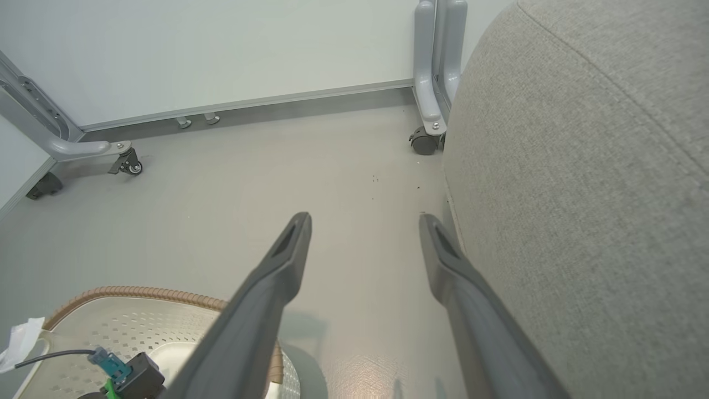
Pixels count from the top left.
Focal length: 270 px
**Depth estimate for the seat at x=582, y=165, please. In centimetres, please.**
14.2 centimetres

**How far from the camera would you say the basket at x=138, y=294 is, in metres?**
0.300 metres

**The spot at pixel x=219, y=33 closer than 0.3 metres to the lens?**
no

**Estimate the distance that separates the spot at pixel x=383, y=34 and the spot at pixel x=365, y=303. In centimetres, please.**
54.5 centimetres

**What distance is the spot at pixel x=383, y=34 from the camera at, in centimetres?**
58.3 centimetres

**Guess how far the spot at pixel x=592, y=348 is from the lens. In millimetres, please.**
124 millimetres

